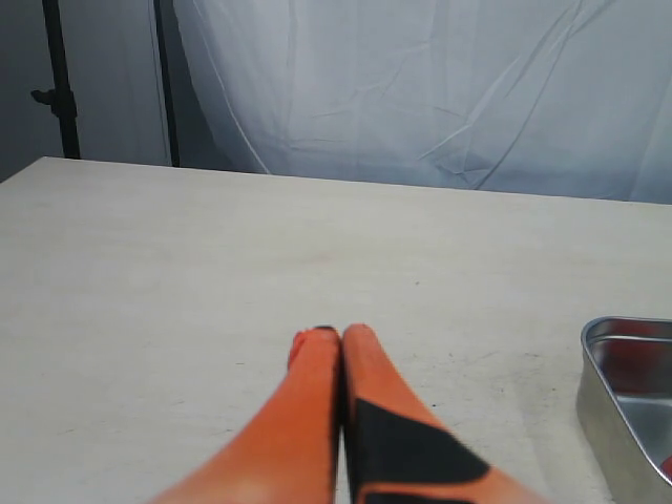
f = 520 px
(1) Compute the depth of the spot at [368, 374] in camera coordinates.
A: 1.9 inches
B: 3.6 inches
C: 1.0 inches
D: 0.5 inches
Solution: B
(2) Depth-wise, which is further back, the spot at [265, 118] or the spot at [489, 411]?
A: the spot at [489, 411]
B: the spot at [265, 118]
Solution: B
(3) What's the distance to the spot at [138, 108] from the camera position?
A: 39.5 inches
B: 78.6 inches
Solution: A
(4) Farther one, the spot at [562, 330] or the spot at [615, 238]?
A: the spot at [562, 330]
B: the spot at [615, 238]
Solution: B
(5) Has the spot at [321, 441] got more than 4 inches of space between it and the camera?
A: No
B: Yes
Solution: A
